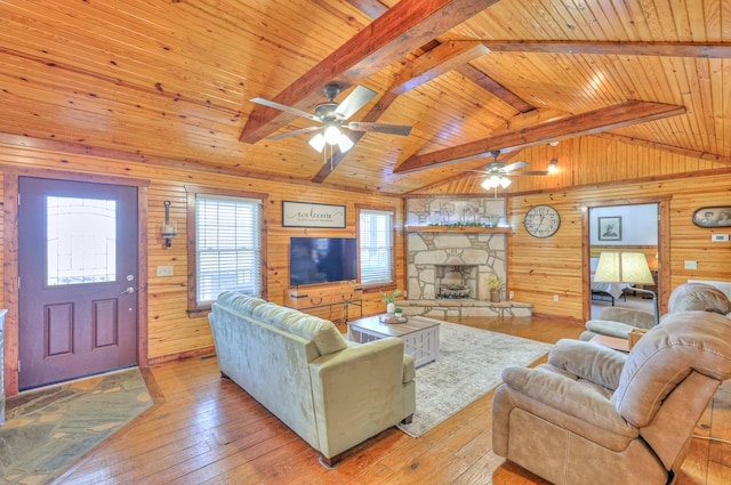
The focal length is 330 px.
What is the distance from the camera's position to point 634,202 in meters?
5.34

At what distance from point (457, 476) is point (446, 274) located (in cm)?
523

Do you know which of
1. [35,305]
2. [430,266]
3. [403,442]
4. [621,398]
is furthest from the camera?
[430,266]

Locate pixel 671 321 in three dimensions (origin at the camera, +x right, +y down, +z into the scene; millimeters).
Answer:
(1613, 416, 1740)

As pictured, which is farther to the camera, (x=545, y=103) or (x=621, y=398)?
(x=545, y=103)

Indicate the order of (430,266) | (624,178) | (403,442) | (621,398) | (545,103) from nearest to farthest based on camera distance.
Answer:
(621,398), (403,442), (545,103), (624,178), (430,266)

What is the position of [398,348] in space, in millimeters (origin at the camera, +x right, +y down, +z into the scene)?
(241, 787, 2443)

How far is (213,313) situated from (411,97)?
348 cm

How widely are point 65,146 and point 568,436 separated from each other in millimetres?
5055

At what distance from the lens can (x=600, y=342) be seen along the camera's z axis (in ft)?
9.93

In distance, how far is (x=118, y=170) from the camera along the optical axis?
380 cm

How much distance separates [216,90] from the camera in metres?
3.32

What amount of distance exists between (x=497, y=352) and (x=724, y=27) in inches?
144

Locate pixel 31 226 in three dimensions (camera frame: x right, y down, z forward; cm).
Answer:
(-338, -16, 333)

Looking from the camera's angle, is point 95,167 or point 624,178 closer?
point 95,167

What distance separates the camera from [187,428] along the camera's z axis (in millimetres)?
2629

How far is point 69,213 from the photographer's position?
3545 millimetres

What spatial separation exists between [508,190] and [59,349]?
7.27m

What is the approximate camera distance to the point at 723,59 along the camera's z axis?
2223 millimetres

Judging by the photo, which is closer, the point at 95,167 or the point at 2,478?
the point at 2,478

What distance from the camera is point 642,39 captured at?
208 cm

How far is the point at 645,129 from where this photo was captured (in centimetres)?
432

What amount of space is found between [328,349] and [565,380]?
4.75ft
